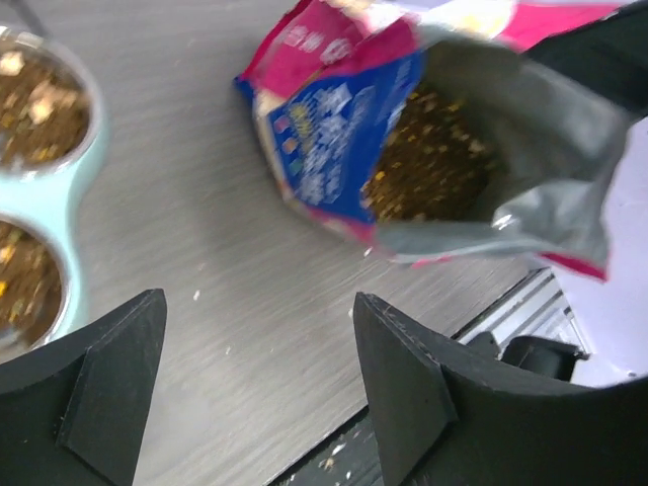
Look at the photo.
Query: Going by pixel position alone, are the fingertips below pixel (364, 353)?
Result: no
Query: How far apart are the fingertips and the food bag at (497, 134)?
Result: 0.358 m
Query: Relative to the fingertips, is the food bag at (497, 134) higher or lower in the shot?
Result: higher
